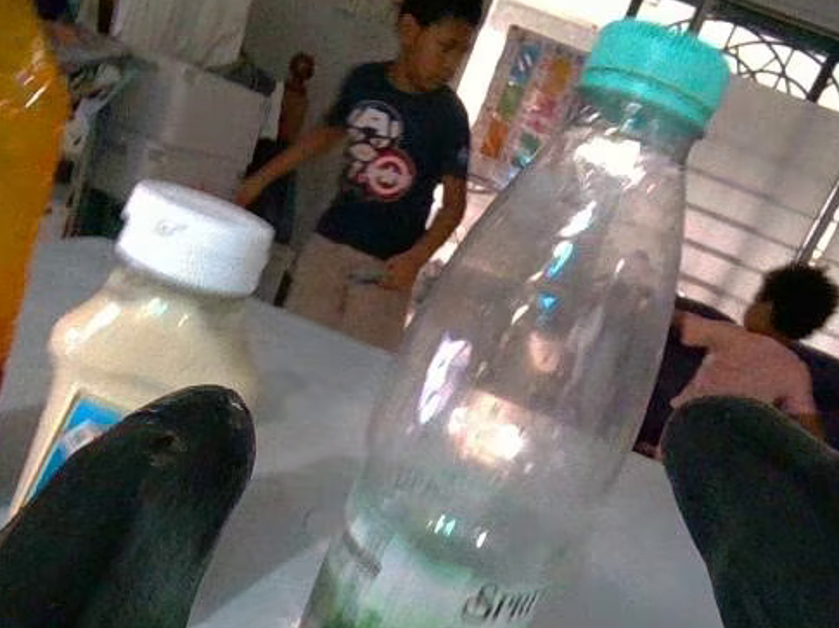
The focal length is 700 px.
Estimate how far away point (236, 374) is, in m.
0.20
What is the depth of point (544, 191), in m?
0.15
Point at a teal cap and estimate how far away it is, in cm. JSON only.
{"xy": [649, 63], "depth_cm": 13.9}
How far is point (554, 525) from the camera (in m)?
0.15
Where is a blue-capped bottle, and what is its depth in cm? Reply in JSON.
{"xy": [511, 405], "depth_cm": 14.7}
